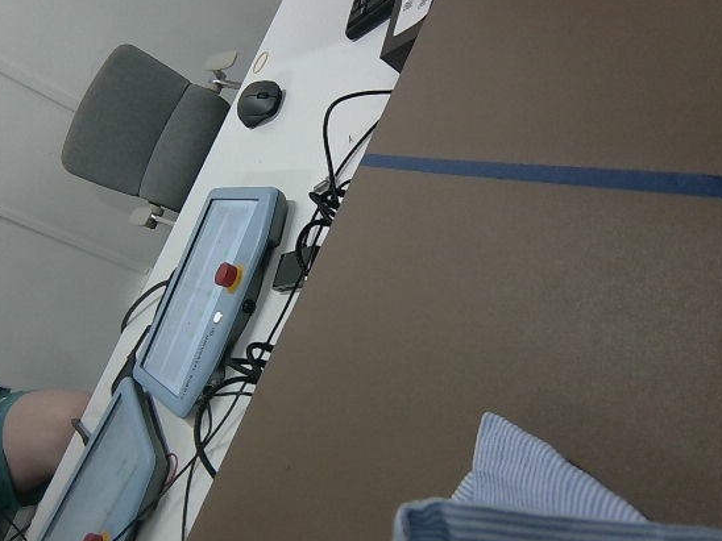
Prompt: What's the range from the camera to the point at column 393, row 233? Report lengths in cm.
Response: 40.0 cm

Prompt: For this image, determine the depth of the point at column 220, row 136. Report lengths in cm.
Response: 109.1 cm

Prompt: I need the actual distance from the point at column 75, row 259 to the point at column 220, row 136, not the on-screen one. Report lengths in cm.
Response: 132.8 cm

Prompt: distance camera the point at column 127, row 158
Report lengths in cm.
Response: 188.3 cm

Prompt: what's the real distance the point at column 127, row 158 to the point at column 37, row 281
Report lengths in cm.
Response: 59.2 cm

Prompt: distance camera the point at column 75, row 259
Report lengths in cm.
Response: 215.7 cm

Prompt: Report the depth value at the point at column 254, row 192. Report lengths in cm.
Response: 78.9 cm

Prompt: Please give distance of the point at column 393, row 233 from the point at column 189, row 416. Report lengths in cm.
Response: 47.0 cm

